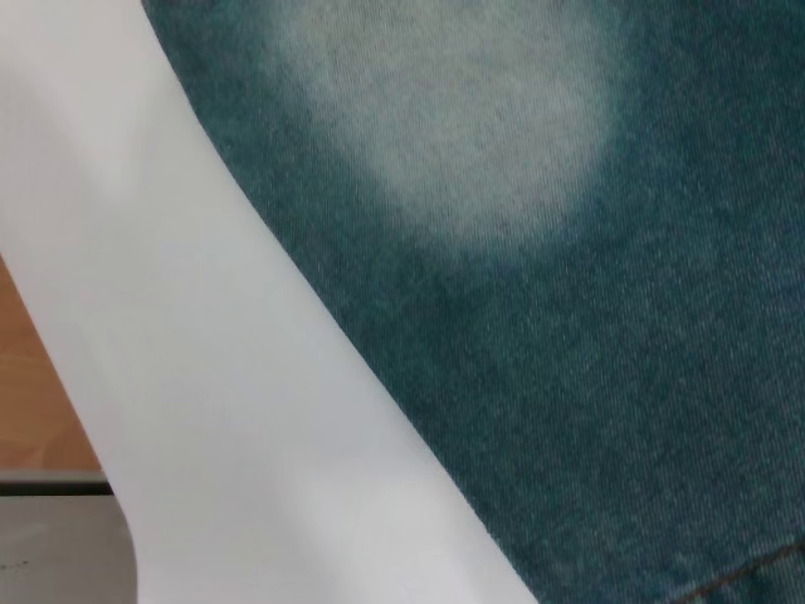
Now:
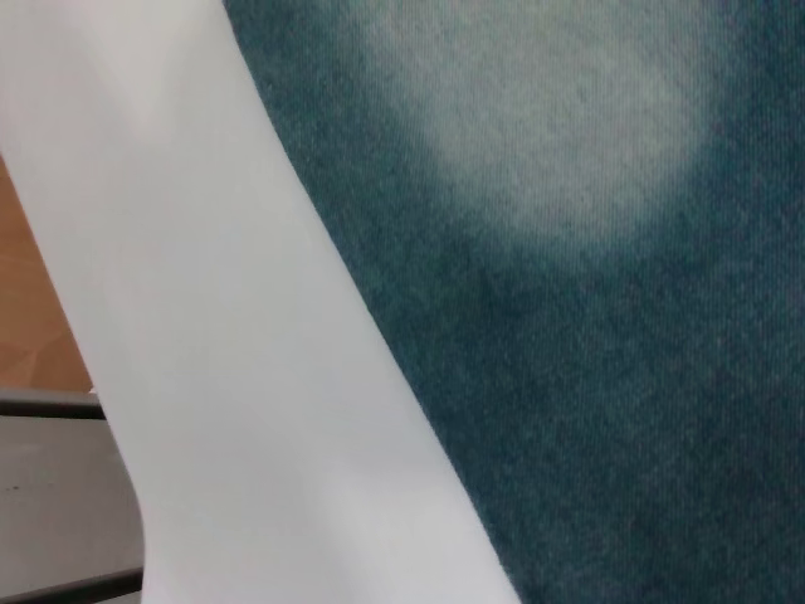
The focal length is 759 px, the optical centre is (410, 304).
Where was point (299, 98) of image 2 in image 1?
[257, 152]
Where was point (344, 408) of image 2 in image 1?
[327, 418]
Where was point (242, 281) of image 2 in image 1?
[222, 319]
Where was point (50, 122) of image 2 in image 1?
[34, 206]
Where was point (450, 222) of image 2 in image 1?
[402, 238]
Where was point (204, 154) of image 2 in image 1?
[177, 213]
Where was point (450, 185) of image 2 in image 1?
[398, 207]
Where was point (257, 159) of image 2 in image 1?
[225, 210]
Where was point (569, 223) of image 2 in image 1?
[504, 224]
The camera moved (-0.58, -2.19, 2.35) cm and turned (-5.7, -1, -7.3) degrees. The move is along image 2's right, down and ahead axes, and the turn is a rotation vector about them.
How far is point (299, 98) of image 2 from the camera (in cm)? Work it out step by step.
Same point in image 1: (257, 152)
Lens distortion: small
Without the rotation = (257, 152) rotated by (5.7, 1, 7.3) degrees = (293, 54)
Parallax in y = 54 - 98 = -44 px
Pixels from centre = 54 - 304 = -250 px
Depth = (focal length * move down - pixels from centre * move ahead) / parallax = (759 * (-2.19) - (-250) * 2.35) / (-44) = (-1662.21 - (-587.5)) / (-44) = -1074.71 / (-44) = 24.4 cm
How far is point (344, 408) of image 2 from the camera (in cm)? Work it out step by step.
Same point in image 1: (327, 418)
Lens distortion: small
Without the rotation = (327, 418) rotated by (5.7, 1, 7.3) degrees = (332, 331)
Parallax in y = 331 - 408 = -77 px
Pixels from centre = 331 - 304 = 27 px
Depth = (focal length * move down - pixels from centre * move ahead) / parallax = (759 * (-2.19) - 27 * 2.35) / (-77) = (-1662.21 - 63.45) / (-77) = -1725.66 / (-77) = 22.4 cm
